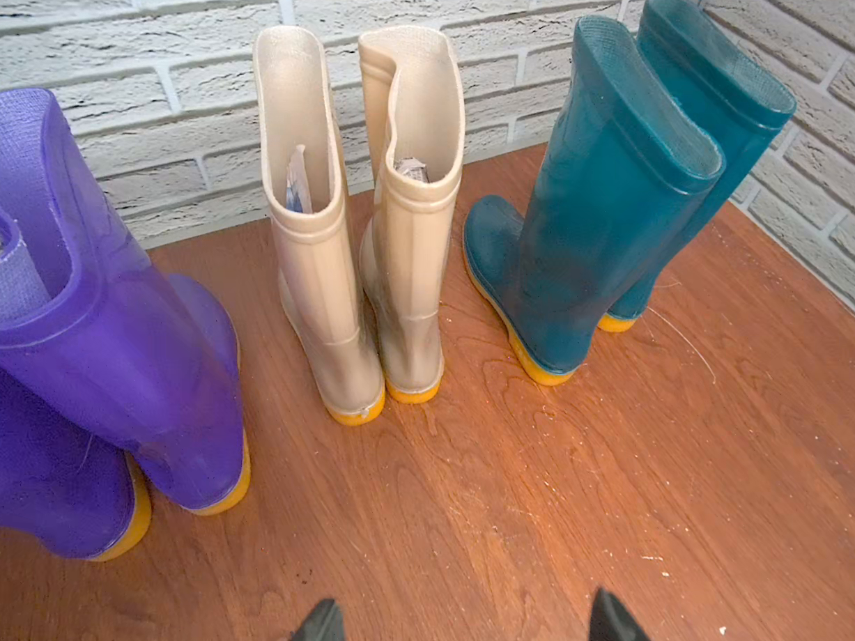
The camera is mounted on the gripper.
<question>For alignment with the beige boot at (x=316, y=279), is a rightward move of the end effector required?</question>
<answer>no</answer>
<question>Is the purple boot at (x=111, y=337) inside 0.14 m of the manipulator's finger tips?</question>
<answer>no</answer>
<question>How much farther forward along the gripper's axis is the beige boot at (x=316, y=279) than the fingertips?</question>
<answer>approx. 7.4 in</answer>
